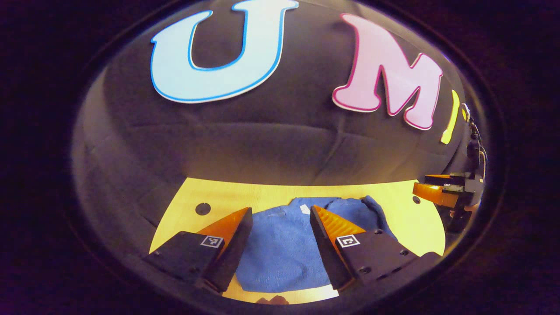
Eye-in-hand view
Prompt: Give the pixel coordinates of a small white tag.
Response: (x=305, y=209)

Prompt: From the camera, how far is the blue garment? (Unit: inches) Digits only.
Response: 10.8

